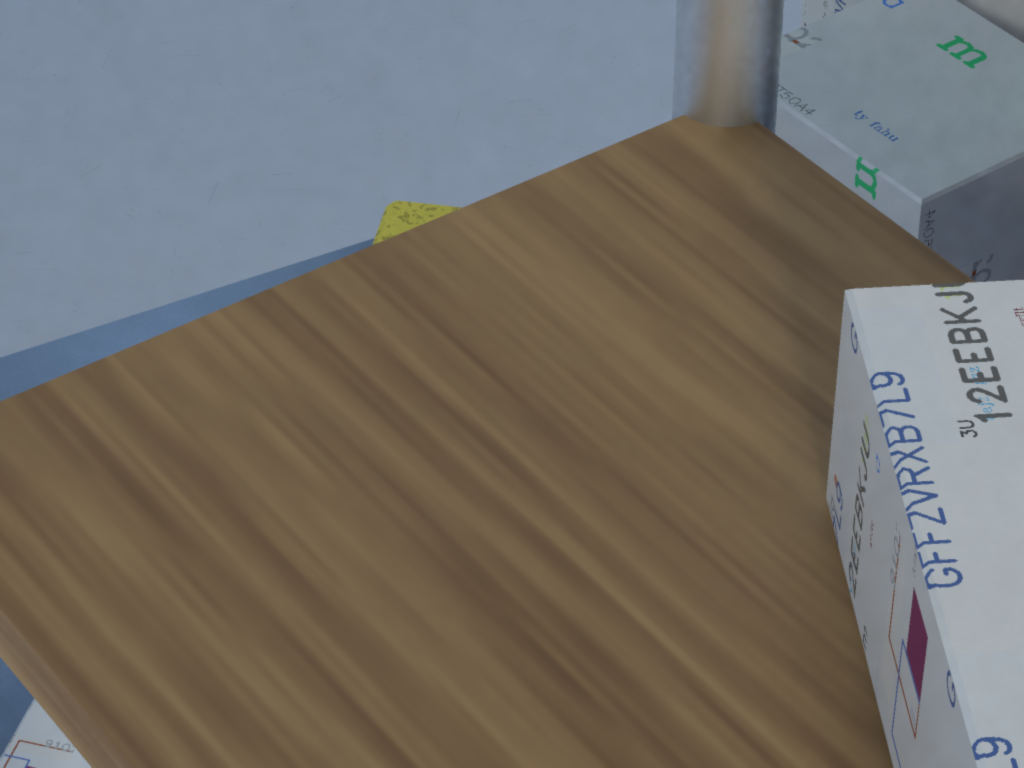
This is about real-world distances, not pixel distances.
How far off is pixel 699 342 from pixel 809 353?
0.02 meters

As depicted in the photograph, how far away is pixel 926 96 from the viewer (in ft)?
2.35

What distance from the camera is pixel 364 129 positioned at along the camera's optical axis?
2.49 m

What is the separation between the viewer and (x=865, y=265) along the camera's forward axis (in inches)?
18.01

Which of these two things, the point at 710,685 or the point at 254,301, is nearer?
the point at 710,685

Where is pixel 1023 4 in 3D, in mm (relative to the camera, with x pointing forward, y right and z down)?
(762, 129, -95)

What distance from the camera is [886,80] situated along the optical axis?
2.366 ft

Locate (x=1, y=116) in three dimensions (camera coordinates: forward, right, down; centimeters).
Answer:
(250.7, -42.2, -22.1)

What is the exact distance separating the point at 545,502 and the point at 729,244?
0.07 metres

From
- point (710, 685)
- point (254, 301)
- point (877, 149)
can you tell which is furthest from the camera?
point (877, 149)

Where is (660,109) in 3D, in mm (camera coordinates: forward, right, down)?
(2515, 123, -228)

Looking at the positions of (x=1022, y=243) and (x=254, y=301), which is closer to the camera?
(x=254, y=301)

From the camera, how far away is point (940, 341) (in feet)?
1.26

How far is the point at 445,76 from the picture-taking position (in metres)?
2.55

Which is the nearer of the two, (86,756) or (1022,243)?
(86,756)

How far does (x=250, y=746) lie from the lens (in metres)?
0.38

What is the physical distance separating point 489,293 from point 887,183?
0.843 feet

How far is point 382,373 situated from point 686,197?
0.206 ft

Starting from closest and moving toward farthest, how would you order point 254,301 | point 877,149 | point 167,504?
point 167,504, point 254,301, point 877,149

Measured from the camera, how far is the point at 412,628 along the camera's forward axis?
0.40 metres

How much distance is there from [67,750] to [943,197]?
0.24 metres

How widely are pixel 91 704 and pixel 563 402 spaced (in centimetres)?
8.5

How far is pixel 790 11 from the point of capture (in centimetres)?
263.0
